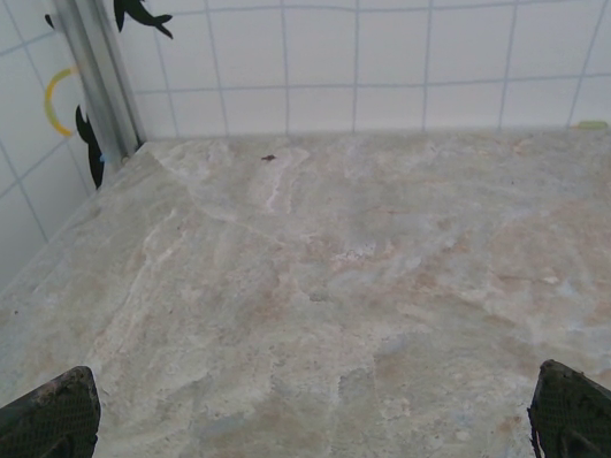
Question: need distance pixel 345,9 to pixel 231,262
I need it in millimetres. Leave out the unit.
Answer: 278

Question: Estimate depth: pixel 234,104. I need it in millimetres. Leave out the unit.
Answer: 502

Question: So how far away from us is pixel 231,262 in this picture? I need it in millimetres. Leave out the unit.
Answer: 311

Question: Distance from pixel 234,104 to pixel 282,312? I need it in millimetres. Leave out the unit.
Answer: 306

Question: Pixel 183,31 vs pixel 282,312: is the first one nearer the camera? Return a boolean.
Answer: false

